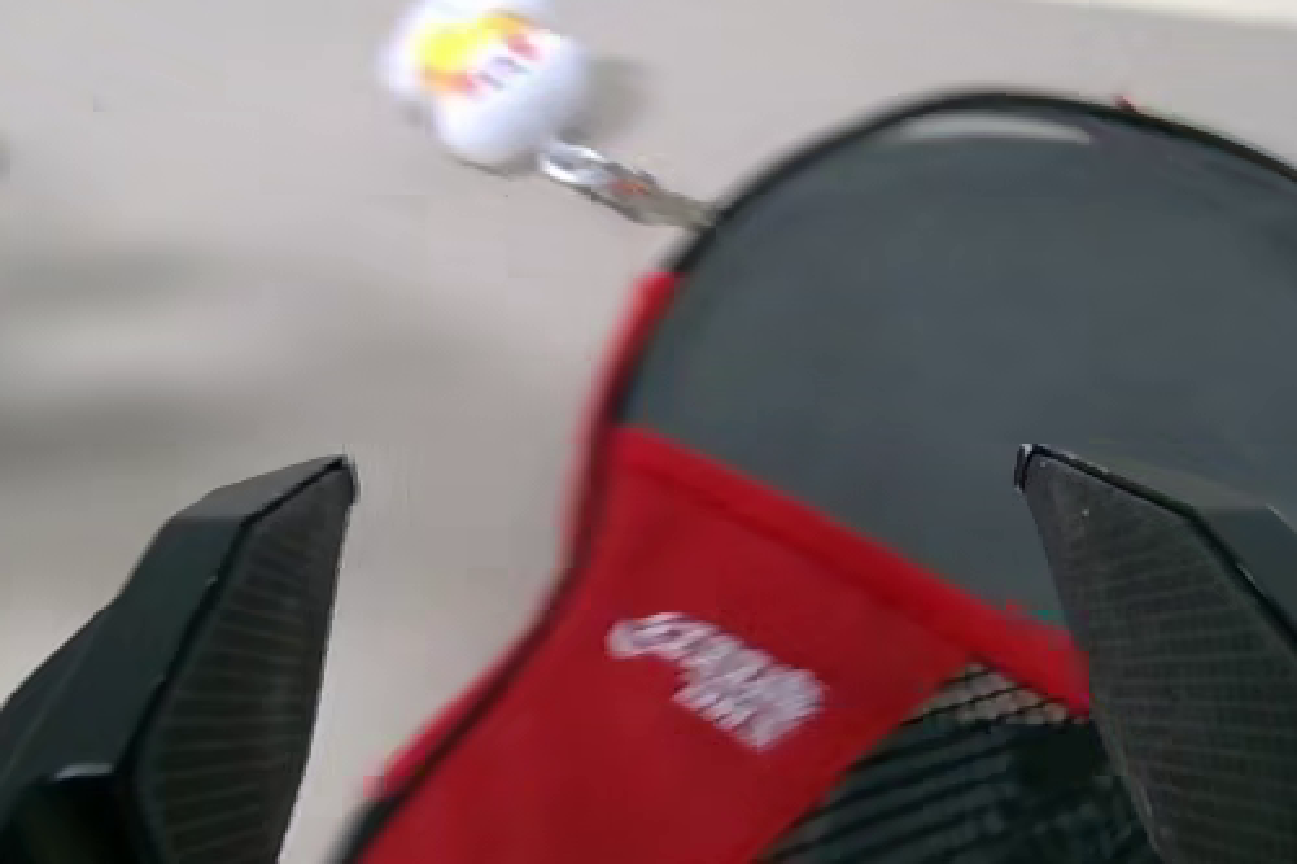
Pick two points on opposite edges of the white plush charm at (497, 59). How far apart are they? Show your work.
Physical size ≈ 5.4 cm
Edges: (431, 126), (549, 8)
Size in the image = √((549 - 431)² + (126 - 8)²) = 167 px
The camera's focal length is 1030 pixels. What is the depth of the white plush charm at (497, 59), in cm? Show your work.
Depth = focal length · physical size / size in the image = 1030 · 5.4 / 167 = 33.3 cm
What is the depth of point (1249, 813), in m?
0.069
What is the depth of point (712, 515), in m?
0.207
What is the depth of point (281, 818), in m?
0.082
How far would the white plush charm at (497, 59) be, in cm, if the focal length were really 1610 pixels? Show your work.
Depth = focal length · physical size / size in the image = 1610 · 5.4 / 167 = 52.1 cm
